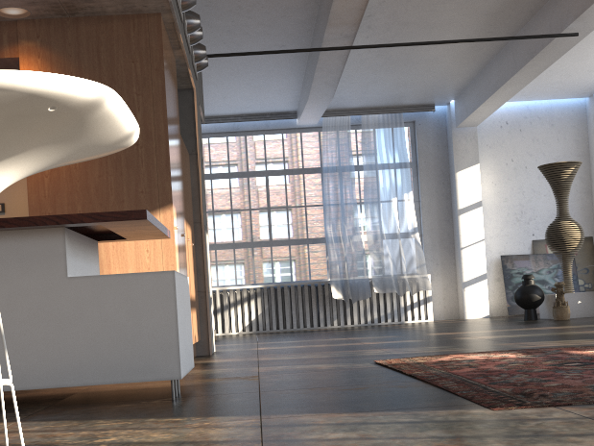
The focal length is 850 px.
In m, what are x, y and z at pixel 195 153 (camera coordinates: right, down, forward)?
(-1.04, -0.70, 8.73)

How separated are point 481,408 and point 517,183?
13411 millimetres

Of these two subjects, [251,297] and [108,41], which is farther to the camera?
[251,297]

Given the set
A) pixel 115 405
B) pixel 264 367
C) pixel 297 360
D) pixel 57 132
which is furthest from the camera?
pixel 297 360

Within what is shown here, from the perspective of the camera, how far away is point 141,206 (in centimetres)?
641

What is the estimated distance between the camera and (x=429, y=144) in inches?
634

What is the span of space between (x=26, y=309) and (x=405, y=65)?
9836 millimetres

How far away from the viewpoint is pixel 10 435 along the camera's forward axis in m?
3.30

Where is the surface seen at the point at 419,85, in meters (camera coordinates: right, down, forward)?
(2.04, -2.27, 14.39)

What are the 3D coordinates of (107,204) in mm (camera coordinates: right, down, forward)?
(-1421, -138, 6405)

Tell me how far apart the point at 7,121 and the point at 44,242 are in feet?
8.35

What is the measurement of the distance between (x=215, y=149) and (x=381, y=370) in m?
11.0

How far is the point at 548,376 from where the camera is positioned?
13.7ft

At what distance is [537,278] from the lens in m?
15.7

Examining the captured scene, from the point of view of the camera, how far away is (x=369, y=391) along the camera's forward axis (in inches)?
161

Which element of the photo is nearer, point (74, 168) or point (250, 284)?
point (74, 168)

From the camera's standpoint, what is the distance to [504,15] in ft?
36.6

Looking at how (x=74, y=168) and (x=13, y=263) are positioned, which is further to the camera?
(x=74, y=168)

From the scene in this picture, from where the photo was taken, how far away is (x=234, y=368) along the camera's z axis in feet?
20.7

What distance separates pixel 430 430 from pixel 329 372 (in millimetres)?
2650

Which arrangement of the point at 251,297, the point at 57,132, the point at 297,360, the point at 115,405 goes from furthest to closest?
the point at 251,297, the point at 297,360, the point at 115,405, the point at 57,132

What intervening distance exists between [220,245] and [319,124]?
291cm

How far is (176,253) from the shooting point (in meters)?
6.42
